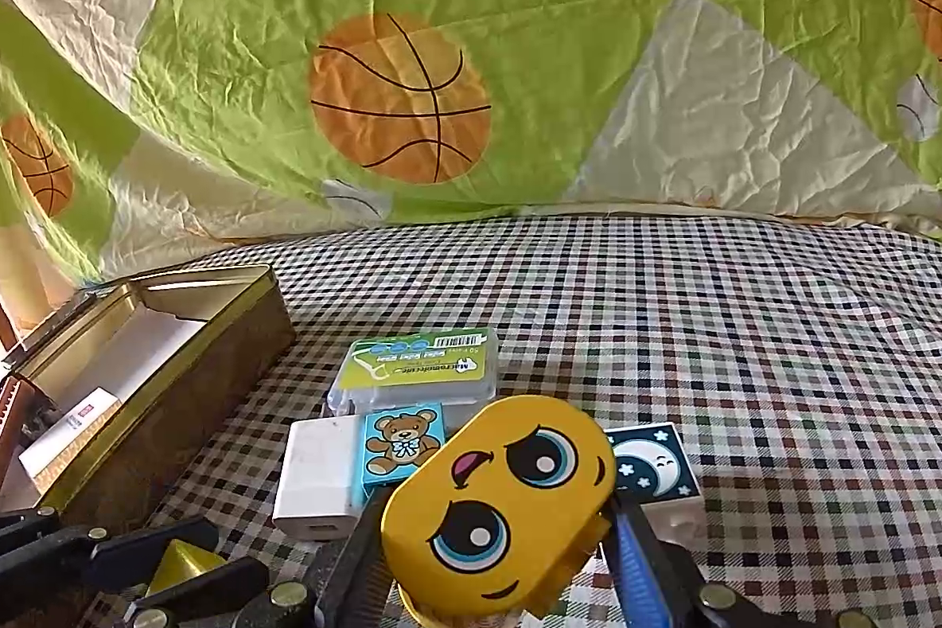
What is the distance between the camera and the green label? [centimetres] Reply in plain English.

22.6cm from the camera.

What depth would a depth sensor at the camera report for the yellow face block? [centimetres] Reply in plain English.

10.1cm.

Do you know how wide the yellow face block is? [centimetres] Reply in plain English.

That'd be about 4.2cm.

